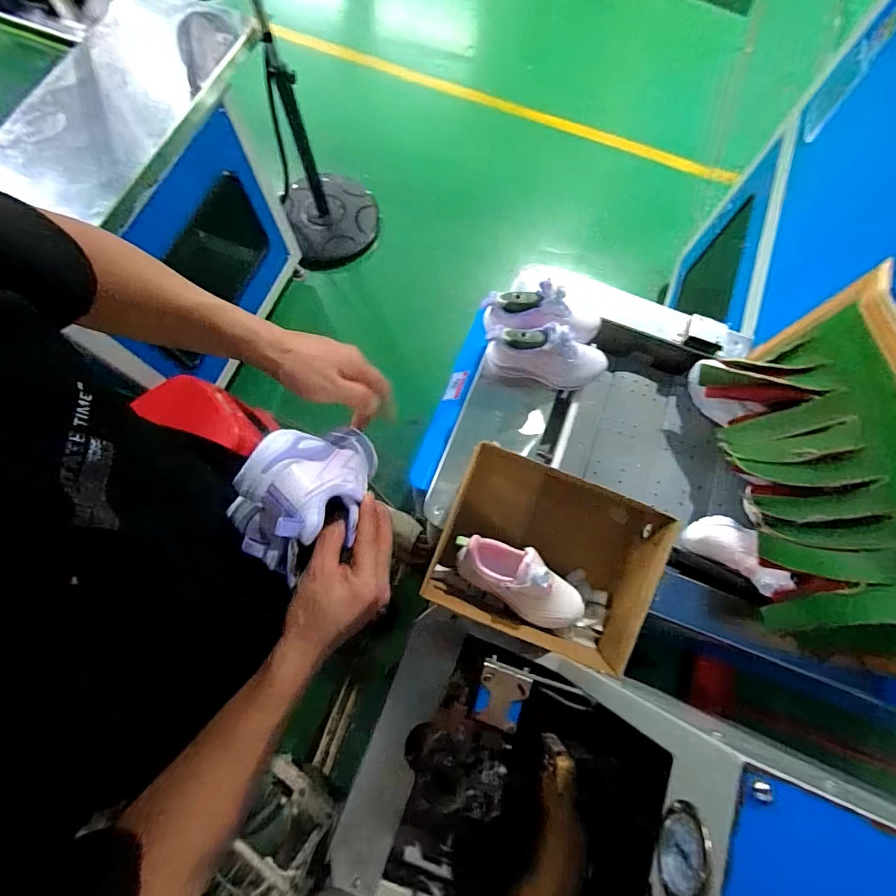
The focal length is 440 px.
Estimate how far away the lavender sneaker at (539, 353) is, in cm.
82.0
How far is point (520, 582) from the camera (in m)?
0.646
